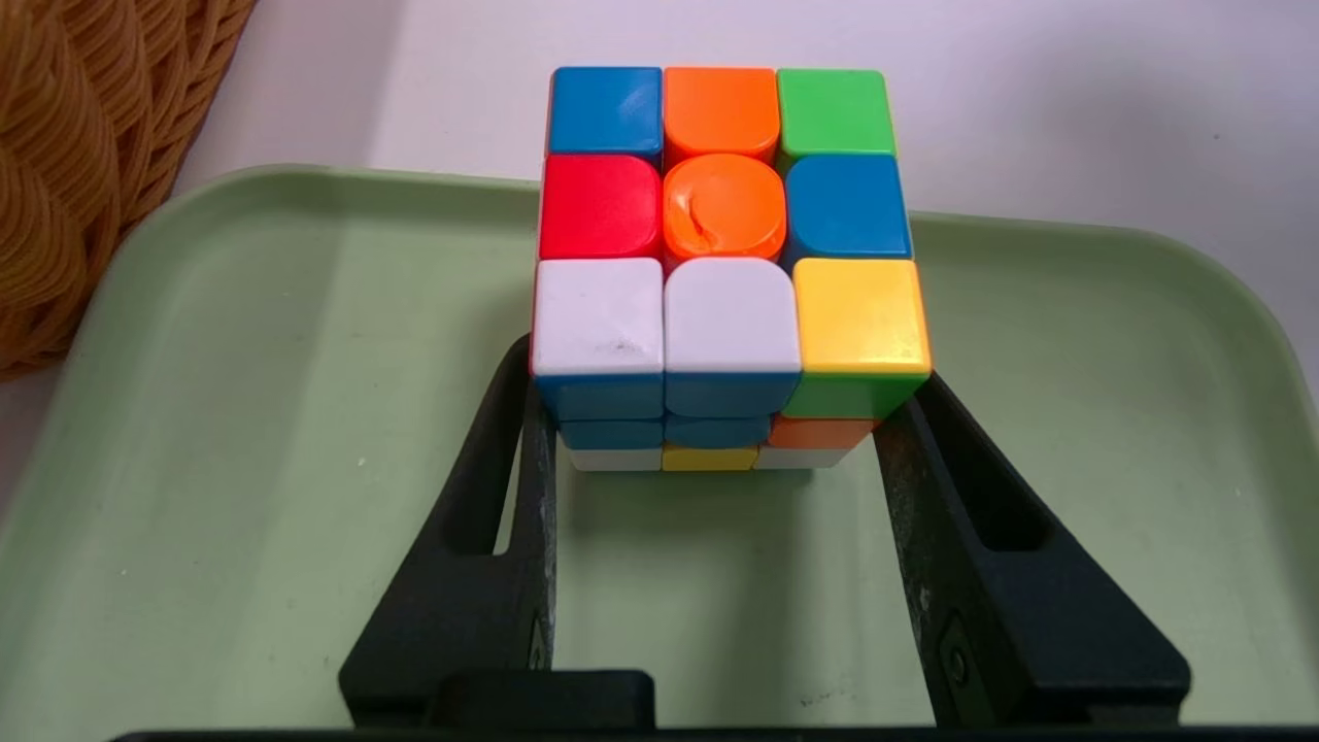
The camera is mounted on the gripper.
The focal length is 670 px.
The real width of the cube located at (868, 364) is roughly 1.9 cm.
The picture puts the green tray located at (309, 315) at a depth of 15.6 cm.
